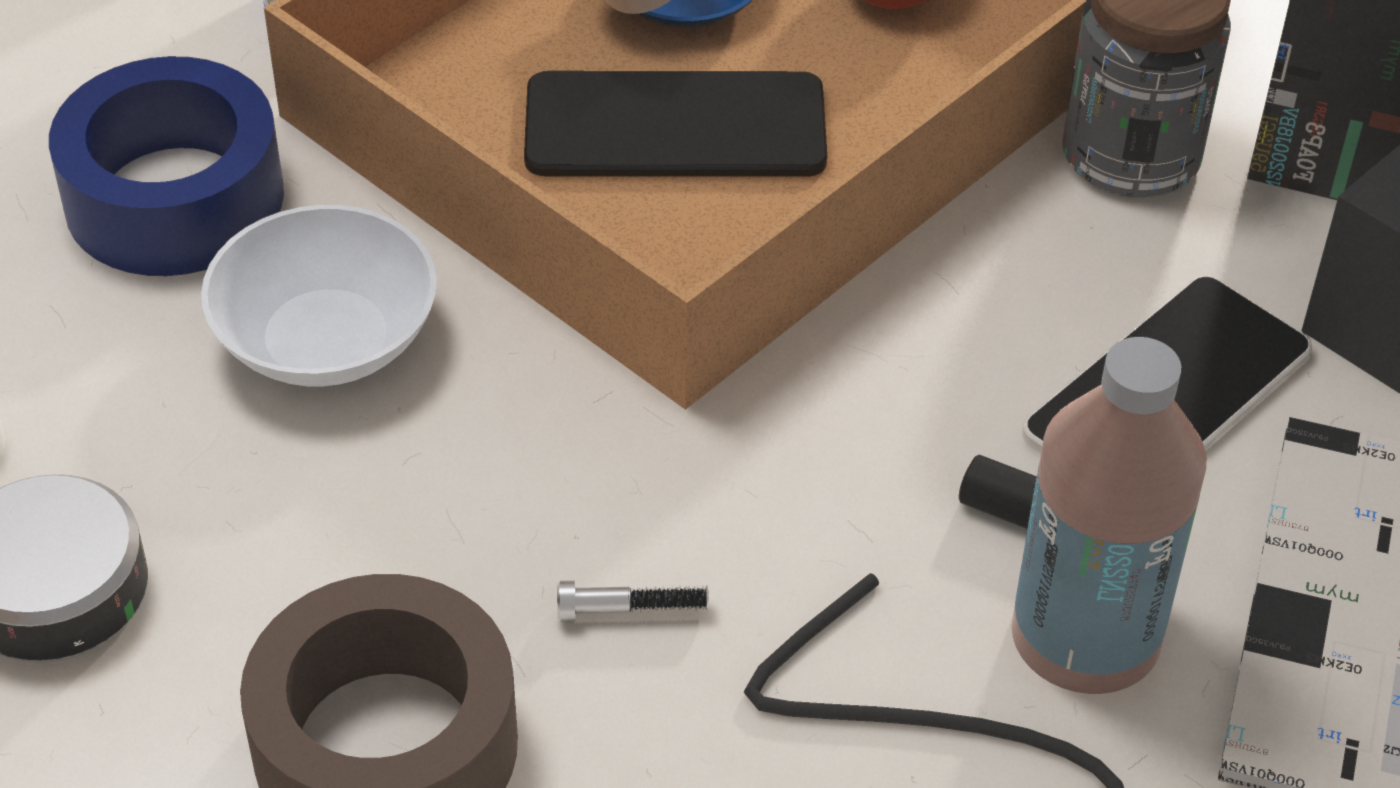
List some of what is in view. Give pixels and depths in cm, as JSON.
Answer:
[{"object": "bolt", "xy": [624, 599], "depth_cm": 115.5}]

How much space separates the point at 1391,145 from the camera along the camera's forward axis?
4.308 ft

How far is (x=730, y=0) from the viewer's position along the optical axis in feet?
4.72

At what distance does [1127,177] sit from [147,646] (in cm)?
54.9

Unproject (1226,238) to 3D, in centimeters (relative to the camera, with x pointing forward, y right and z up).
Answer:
(133.2, 27.1, 8.0)

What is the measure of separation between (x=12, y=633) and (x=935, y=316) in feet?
1.55

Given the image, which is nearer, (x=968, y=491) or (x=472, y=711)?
(x=472, y=711)

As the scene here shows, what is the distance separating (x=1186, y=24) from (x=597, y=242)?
1.020ft

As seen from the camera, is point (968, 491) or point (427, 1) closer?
point (968, 491)

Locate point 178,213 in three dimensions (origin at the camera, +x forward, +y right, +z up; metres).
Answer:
(1.273, -0.257, 0.089)

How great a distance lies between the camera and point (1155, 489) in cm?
104.6

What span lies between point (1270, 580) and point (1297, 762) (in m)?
0.10

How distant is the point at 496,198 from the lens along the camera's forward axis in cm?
126.5

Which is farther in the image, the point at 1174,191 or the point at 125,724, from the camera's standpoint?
the point at 1174,191

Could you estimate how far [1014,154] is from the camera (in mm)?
1371

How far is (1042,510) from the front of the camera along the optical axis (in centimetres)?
108.2

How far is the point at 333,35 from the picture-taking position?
1372 mm

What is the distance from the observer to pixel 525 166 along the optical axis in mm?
1353
